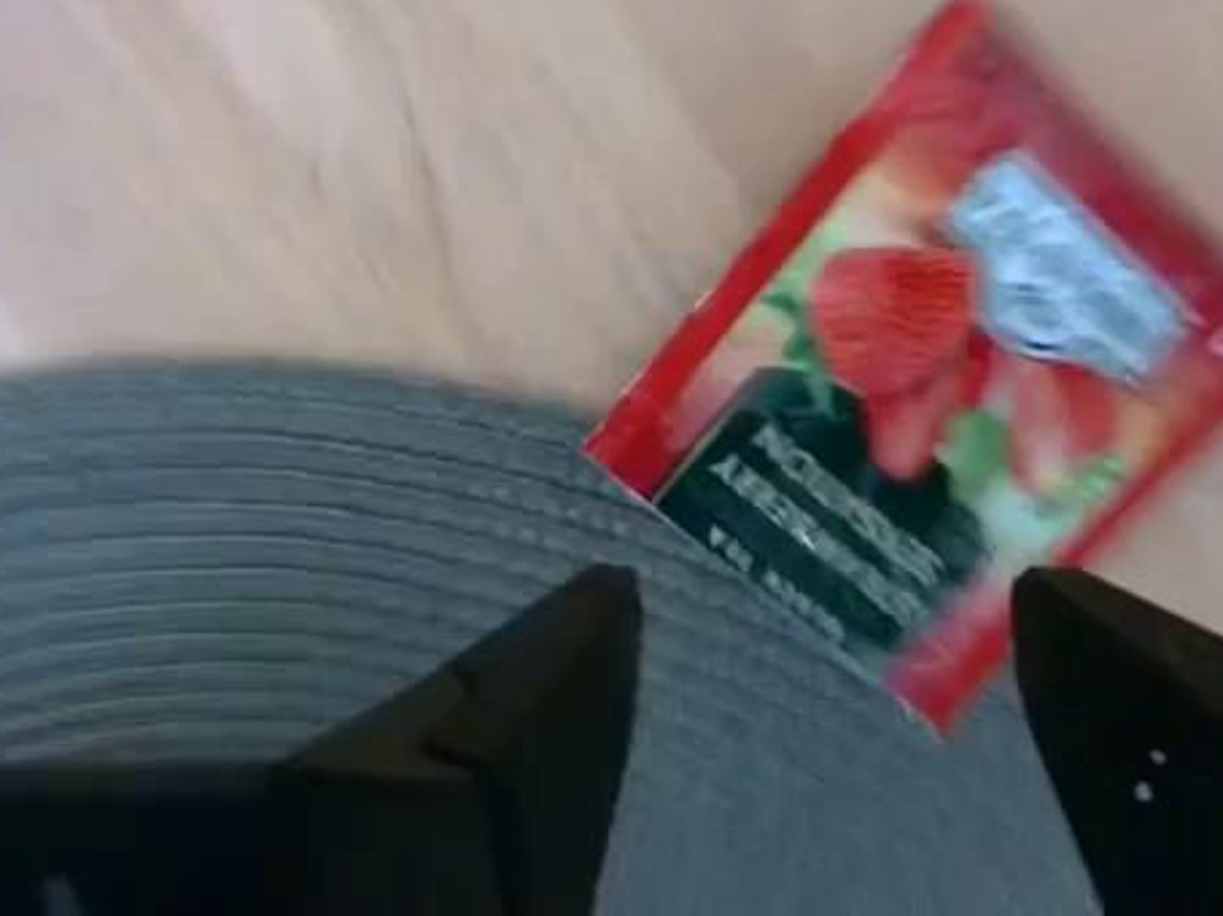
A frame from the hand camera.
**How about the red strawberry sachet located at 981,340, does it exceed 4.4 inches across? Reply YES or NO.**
NO.

